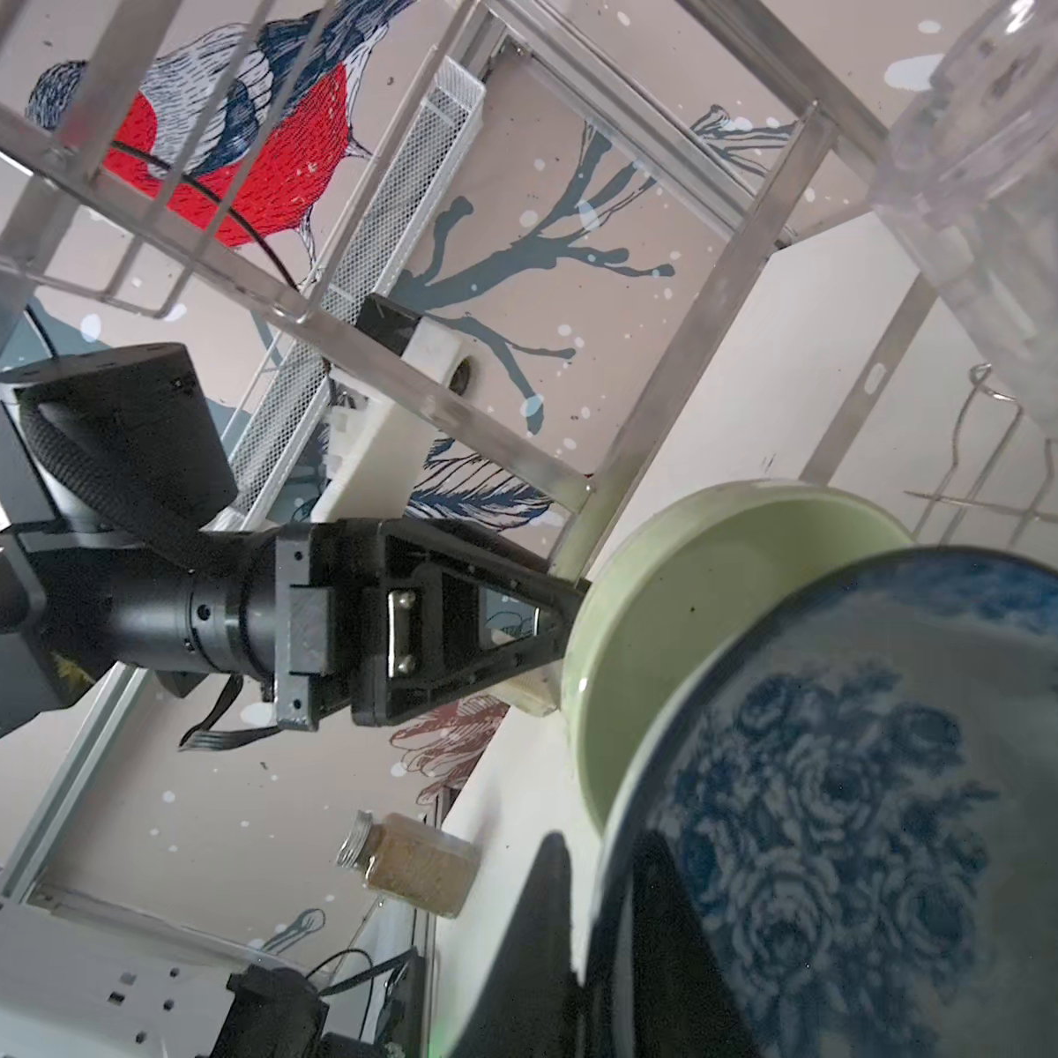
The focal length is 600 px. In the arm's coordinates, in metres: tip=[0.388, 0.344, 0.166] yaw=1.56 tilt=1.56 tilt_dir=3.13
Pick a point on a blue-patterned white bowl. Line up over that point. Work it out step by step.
Blue-patterned white bowl: pixel (918, 883)
Spot straight below the gripper: (913, 1027)
Error right in the picture ≈ 0.015 m
Error up in the picture ≈ 0.018 m
Picture right, in the arm's axes = (cos(yaw), sin(yaw)) = (cos(1.56), sin(1.56)) = (0.011, 1.000)
Picture up, in the arm's axes = (-sin(yaw), cos(yaw)) = (-1.000, 0.011)
Move = error right × picture right + error up × picture up = 0.015 × (0.011, 1.000) + 0.018 × (-1.000, 0.011) = (-0.018, 0.015) m
Target = tip + move = (0.388, 0.344) + (-0.018, 0.015) = (0.370, 0.359) m
Length of the move = √((-0.018)² + 0.015²) = 0.023 m
Lined up already (within 0.02 m)? 0.023 ≥ 0.02, so no
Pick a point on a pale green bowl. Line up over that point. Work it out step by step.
Pale green bowl: pixel (777, 516)
Spot straight below the gripper: (913, 1027)
Error right in the picture ≈ 0.043 m, after correcting for the viewing angle (in raw pixels, the point is left of the landing spot)
Error up in the picture ≈ 0.079 m
Picture right, in the arm's axes = (cos(yaw), sin(yaw)) = (cos(1.56), sin(1.56)) = (0.011, 1.000)
Picture up, in the arm's axes = (-sin(yaw), cos(yaw)) = (-1.000, 0.011)
Move = error right × picture right + error up × picture up = 0.043 × (0.011, 1.000) + 0.079 × (-1.000, 0.011) = (-0.079, 0.044) m
Target = tip + move = (0.388, 0.344) + (-0.079, 0.044) = (0.309, 0.388) m
Length of the move = √((-0.079)² + 0.044²) = 0.090 m
Lined up already (within 0.02 m)? 0.090 ≥ 0.02, so no
